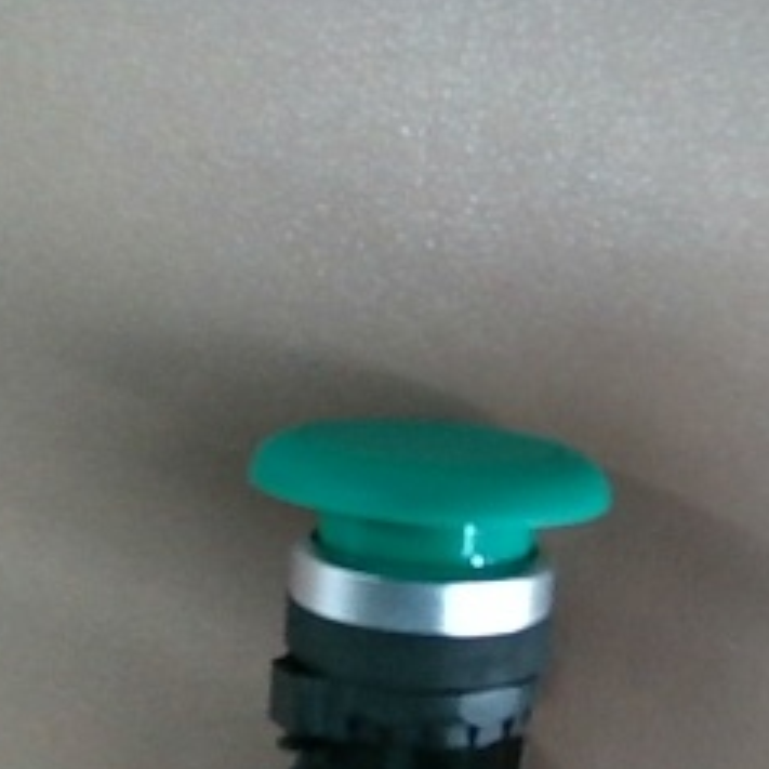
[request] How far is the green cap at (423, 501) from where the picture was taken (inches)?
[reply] About 4.8 in
